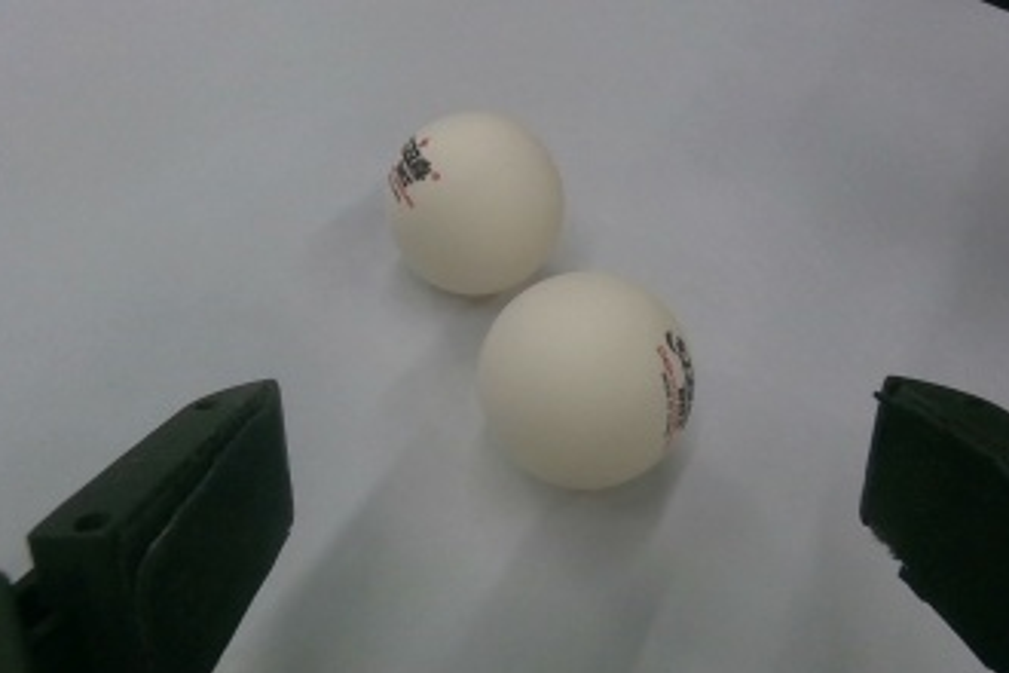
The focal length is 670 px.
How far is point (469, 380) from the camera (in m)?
0.15
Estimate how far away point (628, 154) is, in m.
0.20
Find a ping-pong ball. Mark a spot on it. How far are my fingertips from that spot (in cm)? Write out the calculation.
Where the fingertips would meet: pixel (567, 411), depth: about 11.4 cm
Ping-pong ball: pixel (585, 356), depth: about 10.8 cm
Ahead = object depth - fingertip depth = 10.8 - 11.4 = -0.6 cm
Right of the fingertips: about 0.2 cm
Down from the fingertips: about -0.9 cm
Total distance = sqrt(ahead^2 + right^2 + down^2) = sqrt((-0.6)^2 + 0.2^2 + (-0.9)^2) = 1.1 cm
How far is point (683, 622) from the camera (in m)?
0.12
